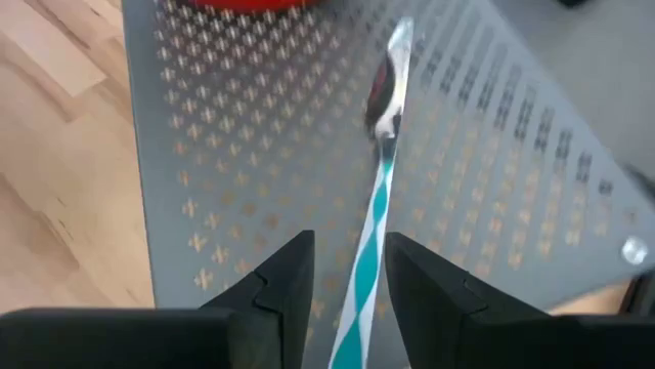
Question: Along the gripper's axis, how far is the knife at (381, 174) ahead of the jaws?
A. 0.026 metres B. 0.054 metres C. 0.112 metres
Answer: B

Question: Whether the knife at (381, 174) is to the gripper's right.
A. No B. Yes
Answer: B

